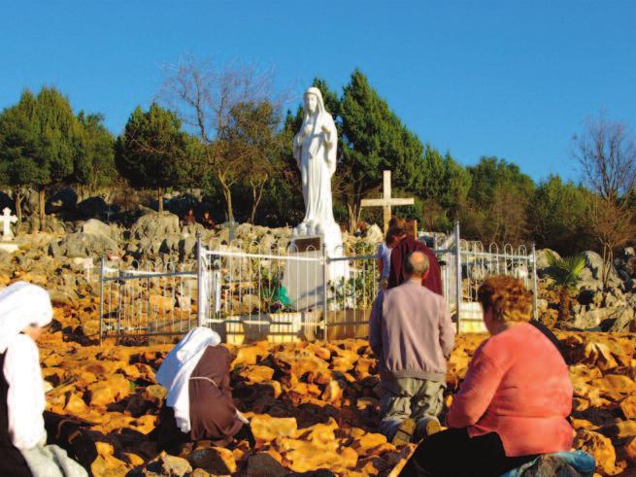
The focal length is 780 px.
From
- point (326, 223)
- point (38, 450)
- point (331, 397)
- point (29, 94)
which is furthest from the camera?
point (29, 94)

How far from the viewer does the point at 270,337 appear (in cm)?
964

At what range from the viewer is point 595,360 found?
26.1 ft

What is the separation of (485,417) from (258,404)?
3.33 meters

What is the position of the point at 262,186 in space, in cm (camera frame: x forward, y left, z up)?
(3508, 250, 236)

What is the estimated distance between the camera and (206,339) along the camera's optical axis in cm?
534

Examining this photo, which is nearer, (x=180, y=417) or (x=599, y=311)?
(x=180, y=417)

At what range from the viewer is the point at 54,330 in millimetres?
13323

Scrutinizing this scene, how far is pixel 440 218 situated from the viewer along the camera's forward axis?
3723cm

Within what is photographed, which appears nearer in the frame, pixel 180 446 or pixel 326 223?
pixel 180 446

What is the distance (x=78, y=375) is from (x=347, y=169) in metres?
27.5

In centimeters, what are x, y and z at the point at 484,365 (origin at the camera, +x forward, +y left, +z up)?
(333, -70, -54)

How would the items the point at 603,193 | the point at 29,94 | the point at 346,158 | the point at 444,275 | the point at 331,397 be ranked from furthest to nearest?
the point at 29,94 > the point at 346,158 > the point at 603,193 > the point at 444,275 > the point at 331,397

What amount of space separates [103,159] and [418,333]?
4176cm

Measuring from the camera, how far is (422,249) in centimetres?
624

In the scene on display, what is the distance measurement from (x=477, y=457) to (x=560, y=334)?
589 cm

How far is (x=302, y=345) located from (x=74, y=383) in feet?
8.34

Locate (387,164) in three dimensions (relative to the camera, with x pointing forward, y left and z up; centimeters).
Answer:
(3477, -311, 329)

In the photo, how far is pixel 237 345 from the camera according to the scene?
9.07 m

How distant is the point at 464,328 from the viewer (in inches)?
378

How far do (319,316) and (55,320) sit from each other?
19.9ft

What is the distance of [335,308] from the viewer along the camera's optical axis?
1068 centimetres
